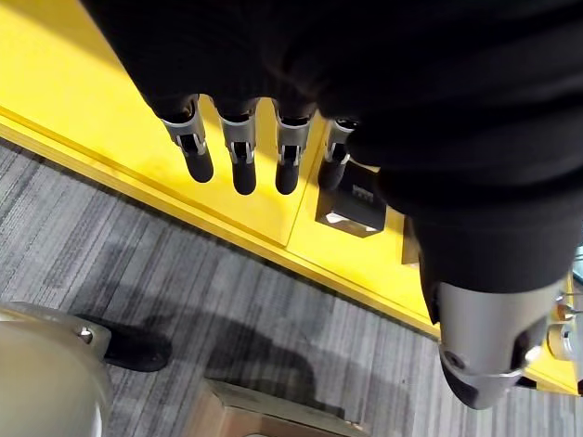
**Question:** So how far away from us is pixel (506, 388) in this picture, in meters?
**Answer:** I'd estimate 0.115m.

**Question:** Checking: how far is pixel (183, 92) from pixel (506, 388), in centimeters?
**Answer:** Close to 16.8cm.

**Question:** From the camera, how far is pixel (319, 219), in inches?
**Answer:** Estimated at 17.4in.

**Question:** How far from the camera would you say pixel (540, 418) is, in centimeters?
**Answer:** It's roughly 87.5cm from the lens.

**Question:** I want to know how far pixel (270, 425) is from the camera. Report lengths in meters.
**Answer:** Maybe 0.376m.

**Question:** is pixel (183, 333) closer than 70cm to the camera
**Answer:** Yes.

